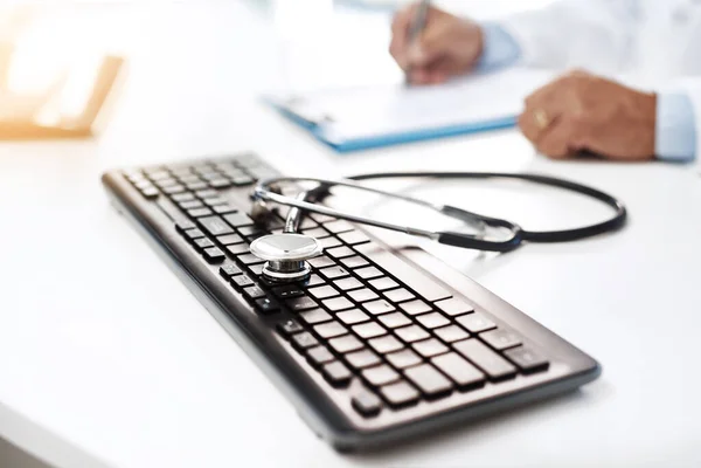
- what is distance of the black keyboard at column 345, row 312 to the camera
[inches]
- Roughly 29.4 in
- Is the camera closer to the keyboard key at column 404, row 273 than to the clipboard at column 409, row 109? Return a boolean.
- True
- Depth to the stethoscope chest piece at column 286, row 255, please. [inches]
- Roughly 30.8 in
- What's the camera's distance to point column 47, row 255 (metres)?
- Roughly 0.892 m
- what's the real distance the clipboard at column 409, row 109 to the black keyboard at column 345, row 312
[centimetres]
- Roughly 60.9 cm
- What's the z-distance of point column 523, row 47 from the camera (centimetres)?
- Roughly 160.9 cm
